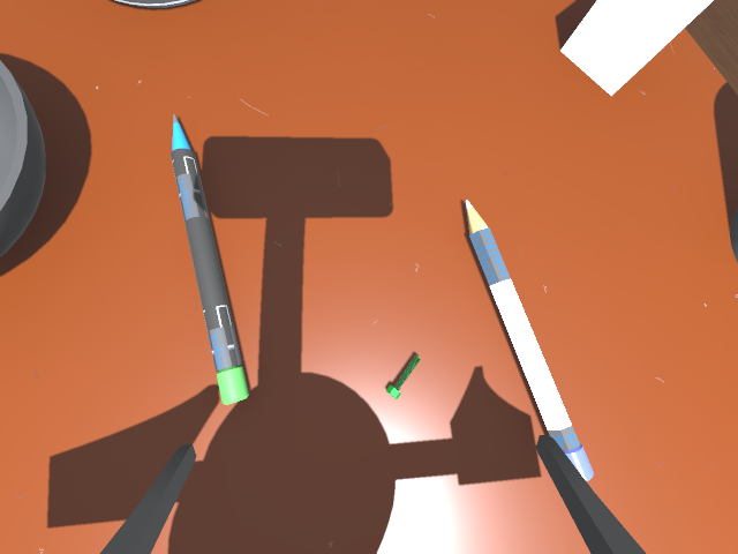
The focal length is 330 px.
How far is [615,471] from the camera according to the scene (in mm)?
131

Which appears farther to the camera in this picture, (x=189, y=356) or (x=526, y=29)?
(x=526, y=29)

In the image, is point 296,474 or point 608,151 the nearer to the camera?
point 296,474

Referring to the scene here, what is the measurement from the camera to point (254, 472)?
0.392 ft

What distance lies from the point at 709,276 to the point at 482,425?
0.435 ft

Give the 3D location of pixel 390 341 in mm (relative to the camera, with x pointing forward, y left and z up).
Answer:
(135, -9, -26)

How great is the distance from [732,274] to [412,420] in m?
0.17

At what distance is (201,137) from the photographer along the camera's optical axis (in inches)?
5.82

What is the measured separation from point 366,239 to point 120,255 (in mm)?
100

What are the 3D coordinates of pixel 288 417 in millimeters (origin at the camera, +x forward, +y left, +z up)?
(125, 30, -53)

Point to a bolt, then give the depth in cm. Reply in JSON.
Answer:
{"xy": [403, 377], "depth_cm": 12.9}

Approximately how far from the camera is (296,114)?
0.509 feet

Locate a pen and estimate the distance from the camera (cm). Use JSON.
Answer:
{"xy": [208, 271], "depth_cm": 12.5}

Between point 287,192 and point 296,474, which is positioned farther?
point 287,192

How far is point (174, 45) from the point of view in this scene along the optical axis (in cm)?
15.7

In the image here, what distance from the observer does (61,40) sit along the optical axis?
15.2cm

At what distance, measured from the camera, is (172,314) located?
129 millimetres

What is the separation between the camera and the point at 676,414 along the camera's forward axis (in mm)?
139

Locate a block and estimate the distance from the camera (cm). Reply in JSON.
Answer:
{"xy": [626, 36], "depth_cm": 15.4}

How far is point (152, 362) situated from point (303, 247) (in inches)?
2.84

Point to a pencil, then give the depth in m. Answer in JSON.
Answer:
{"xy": [526, 344], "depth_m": 0.130}
